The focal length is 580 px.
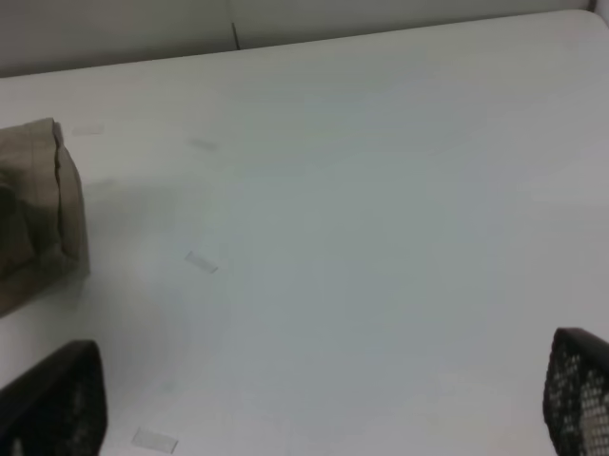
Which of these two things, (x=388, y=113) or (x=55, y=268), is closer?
(x=55, y=268)

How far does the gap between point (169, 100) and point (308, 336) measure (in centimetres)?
33.6

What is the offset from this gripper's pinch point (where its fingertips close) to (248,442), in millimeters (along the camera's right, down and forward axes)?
(-40, 110, 260)

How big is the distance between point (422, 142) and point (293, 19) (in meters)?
0.25

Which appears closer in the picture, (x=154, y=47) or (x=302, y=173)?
(x=302, y=173)

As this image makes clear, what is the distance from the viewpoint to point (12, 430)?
0.09m

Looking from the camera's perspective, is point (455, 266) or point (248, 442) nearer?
point (248, 442)

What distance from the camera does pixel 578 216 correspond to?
0.48 m

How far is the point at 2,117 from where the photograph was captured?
2.095 ft

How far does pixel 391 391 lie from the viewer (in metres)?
0.39

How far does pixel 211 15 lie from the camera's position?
2.241 feet

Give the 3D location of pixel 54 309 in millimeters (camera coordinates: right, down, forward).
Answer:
(-200, 64, 465)

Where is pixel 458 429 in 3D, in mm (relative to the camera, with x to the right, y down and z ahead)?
(97, 129, 373)

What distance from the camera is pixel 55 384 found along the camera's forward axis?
108mm

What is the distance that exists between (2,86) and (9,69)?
0.192 ft

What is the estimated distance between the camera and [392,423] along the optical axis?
379 millimetres

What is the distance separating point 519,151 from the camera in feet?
1.74

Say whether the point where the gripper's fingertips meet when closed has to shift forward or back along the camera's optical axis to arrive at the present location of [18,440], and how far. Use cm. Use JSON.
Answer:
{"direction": "back", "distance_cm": 2.5}

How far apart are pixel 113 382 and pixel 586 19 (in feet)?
2.03

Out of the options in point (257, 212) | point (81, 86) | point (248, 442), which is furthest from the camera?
point (81, 86)

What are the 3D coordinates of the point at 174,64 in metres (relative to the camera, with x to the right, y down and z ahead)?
(-0.153, -0.191, 0.677)

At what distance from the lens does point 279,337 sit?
42.8 cm

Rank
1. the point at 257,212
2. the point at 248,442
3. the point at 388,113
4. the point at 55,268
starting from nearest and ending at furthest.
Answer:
1. the point at 248,442
2. the point at 55,268
3. the point at 257,212
4. the point at 388,113

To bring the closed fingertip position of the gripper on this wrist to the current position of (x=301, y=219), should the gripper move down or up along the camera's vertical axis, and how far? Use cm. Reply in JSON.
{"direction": "up", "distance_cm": 3.7}

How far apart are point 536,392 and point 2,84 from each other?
0.65 m

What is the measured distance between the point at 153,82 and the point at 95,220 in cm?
20.7

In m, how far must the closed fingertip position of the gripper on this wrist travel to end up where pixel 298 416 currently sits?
0.28
